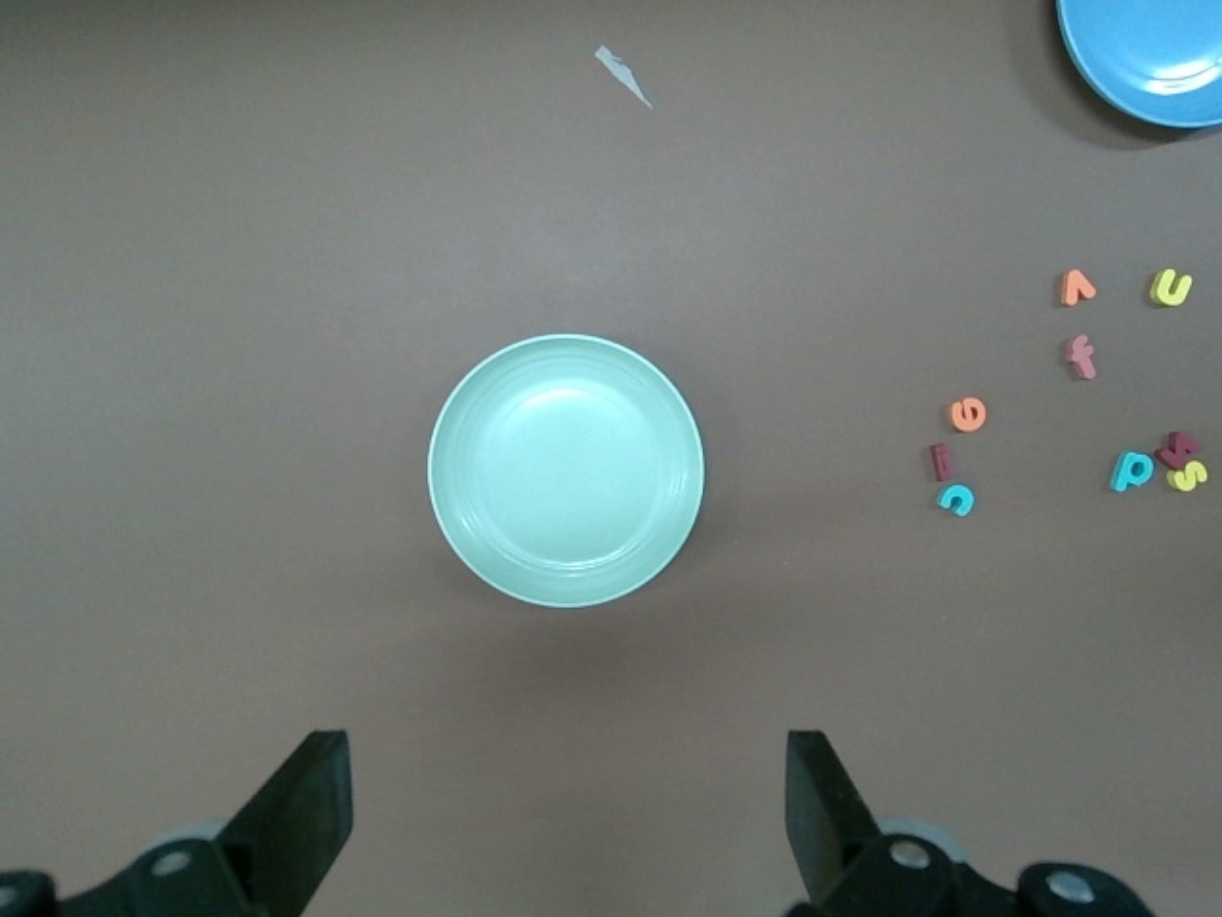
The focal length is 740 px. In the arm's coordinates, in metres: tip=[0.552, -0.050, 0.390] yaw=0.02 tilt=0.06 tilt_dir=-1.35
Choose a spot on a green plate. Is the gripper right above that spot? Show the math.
Green plate: at (564, 472)
Spot straight below the gripper: (596, 471)
Offset right in the picture ≈ -0.025 m
Offset up in the picture ≈ 0.000 m
Picture right, in the arm's axes = (cos(yaw), sin(yaw)) = (cos(0.02), sin(0.02)) = (1.000, 0.020)
Picture up, in the arm's axes = (-sin(yaw), cos(yaw)) = (-0.020, 1.000)
Move = offset right × picture right + offset up × picture up = -0.025 × (1.000, 0.020) + 0.000 × (-0.020, 1.000) = (-0.025, -0.001) m
New position = tip + move = (0.552, -0.050) + (-0.025, -0.001) = (0.527, -0.051) m
Distance to move = √((-0.025)² + (-0.001)²) = 0.025 m
Lined up (within 0.02 m)? 0.025 ≥ 0.02, so no
